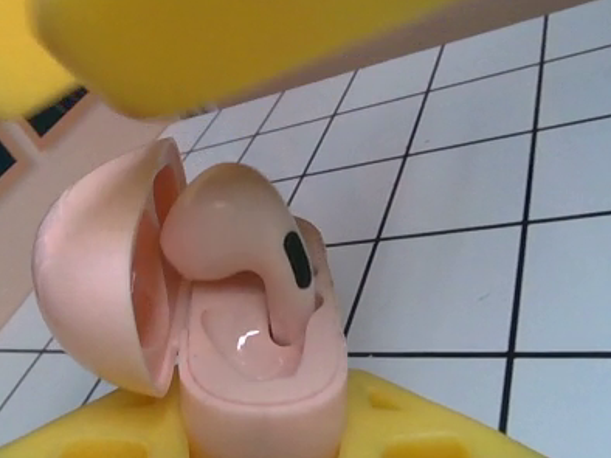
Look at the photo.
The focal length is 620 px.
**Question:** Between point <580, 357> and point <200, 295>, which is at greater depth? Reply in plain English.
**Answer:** The farther one is point <580, 357>.

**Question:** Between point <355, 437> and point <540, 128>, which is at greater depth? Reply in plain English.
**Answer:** The farther one is point <540, 128>.

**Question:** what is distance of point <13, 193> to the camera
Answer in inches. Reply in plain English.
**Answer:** Roughly 24.9 in from the viewpoint.

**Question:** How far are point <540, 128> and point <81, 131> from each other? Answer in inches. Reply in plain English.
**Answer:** 20.3 in

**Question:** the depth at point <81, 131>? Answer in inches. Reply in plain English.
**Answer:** The depth is 28.3 in.

